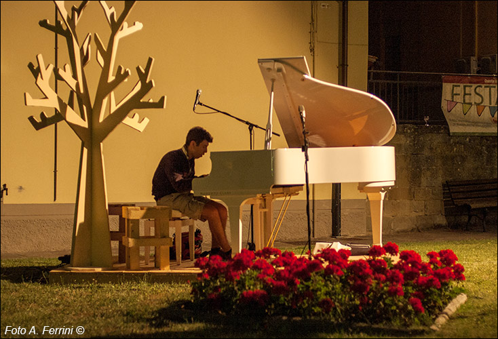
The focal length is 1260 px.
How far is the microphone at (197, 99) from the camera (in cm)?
1123.0
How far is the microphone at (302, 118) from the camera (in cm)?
943.7
